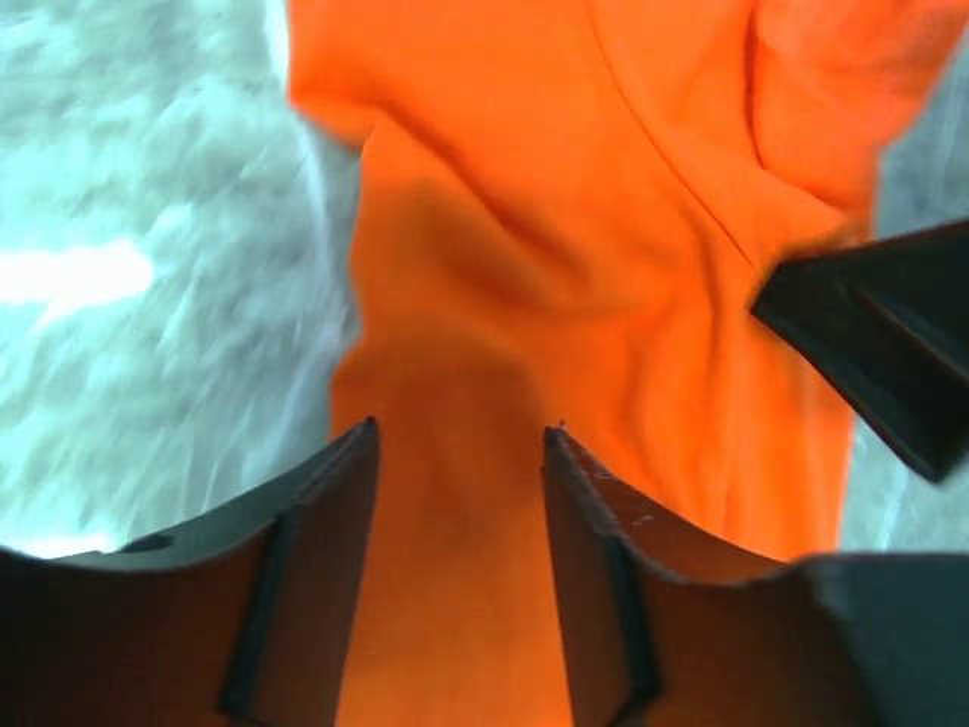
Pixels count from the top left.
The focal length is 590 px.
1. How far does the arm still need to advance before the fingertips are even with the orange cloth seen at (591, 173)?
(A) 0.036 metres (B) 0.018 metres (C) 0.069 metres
(C) 0.069 metres
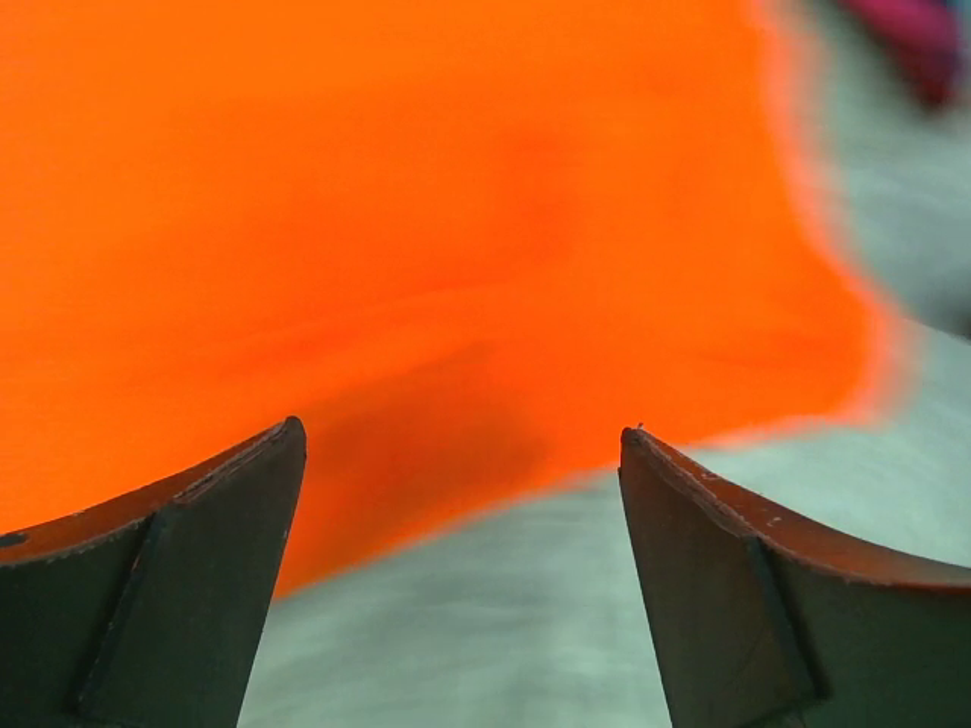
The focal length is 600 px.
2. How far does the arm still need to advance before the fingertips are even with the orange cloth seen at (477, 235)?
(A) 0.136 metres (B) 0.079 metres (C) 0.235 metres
(A) 0.136 metres
